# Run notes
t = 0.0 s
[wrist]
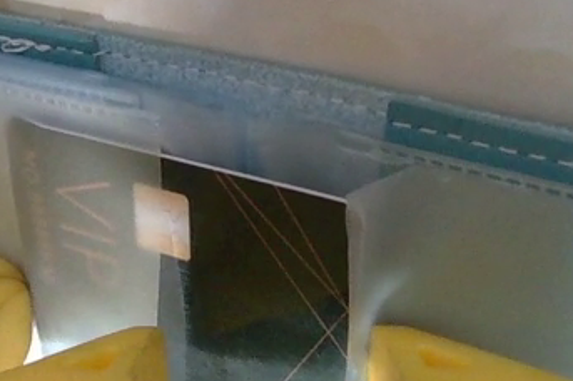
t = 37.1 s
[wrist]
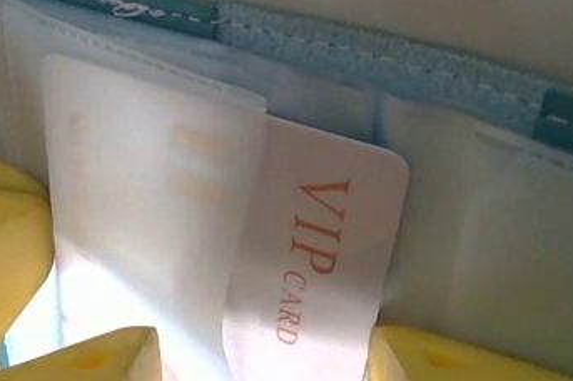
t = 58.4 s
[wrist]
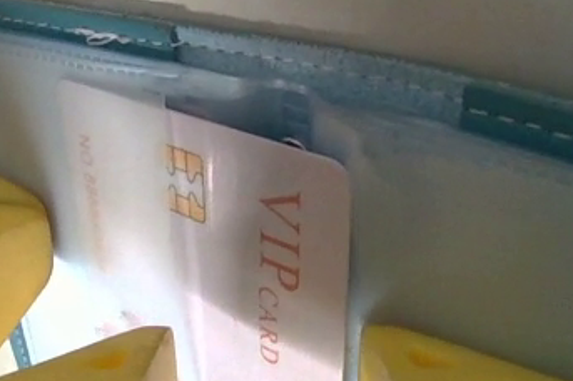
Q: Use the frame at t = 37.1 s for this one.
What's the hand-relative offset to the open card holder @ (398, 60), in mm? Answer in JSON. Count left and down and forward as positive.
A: {"left_mm": -15, "down_mm": -43, "forward_mm": 4}
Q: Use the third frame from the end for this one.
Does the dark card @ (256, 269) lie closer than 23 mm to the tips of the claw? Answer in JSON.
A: {"result": true}
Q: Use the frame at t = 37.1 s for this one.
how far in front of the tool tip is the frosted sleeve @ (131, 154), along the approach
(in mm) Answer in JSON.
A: {"result_mm": 18}
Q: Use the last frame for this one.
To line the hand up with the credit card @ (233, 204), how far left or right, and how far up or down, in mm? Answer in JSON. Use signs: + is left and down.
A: {"left_mm": 5, "down_mm": -18}
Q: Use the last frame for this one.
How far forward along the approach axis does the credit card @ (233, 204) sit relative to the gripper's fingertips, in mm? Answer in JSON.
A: {"result_mm": 12}
